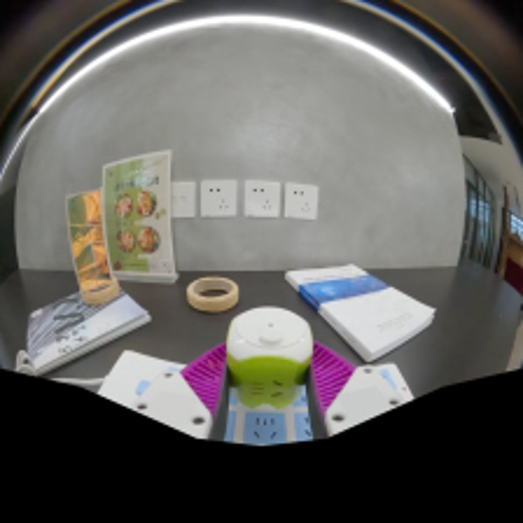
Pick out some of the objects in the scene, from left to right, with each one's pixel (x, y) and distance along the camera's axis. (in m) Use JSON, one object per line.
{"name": "beige tape roll", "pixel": [92, 297], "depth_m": 0.298}
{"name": "green menu sign", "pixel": [136, 190], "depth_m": 0.393}
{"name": "white wall socket", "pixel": [183, 194], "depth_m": 0.459}
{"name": "beige tape roll", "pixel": [204, 283], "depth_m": 0.420}
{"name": "white wall socket", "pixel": [218, 197], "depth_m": 0.474}
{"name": "white wall socket", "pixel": [262, 199], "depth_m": 0.489}
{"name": "blue and white power strip", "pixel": [265, 426], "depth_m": 0.128}
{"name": "white wall socket", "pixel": [300, 199], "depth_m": 0.500}
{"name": "white and blue book", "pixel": [374, 318], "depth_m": 0.303}

